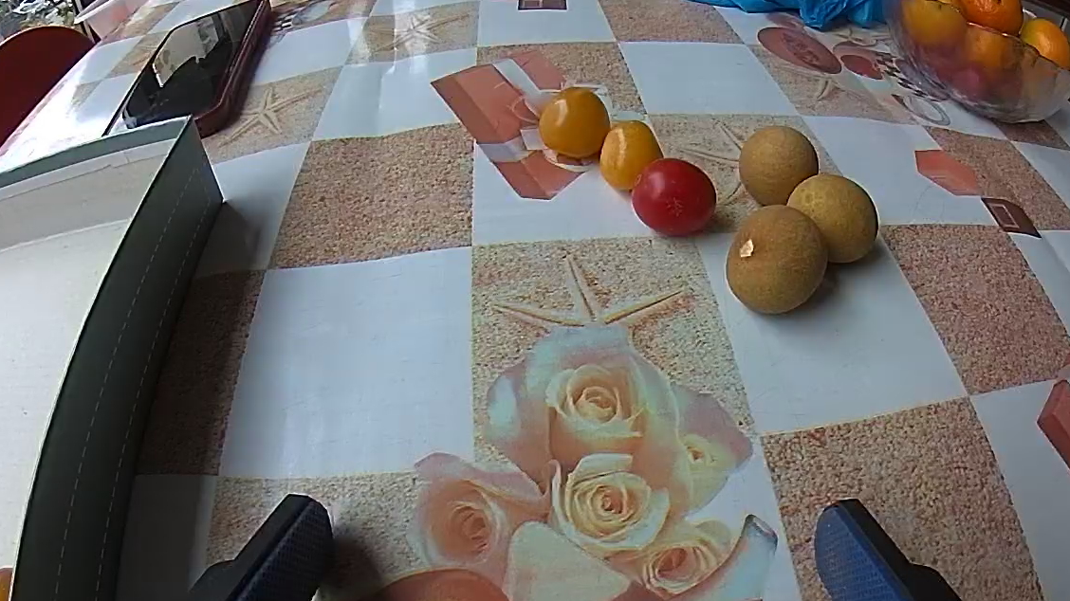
Query: Looking at the red tomato at column 673, row 198, how wide is it in centimetres? A rough figure will do.
Result: 2
Query: Which one is more in the foreground, the red tomato at column 673, row 198 or the orange fruit at column 574, row 121?
Result: red tomato
Query: Tell me the distance between the camera and the phone. (Unit: centimetres) A rough figure will do.
Result: 23
Query: How far is it from the phone at column 194, row 74 over to the orange fruit at column 574, row 121 in centimetres? A rough figure will do.
Result: 21
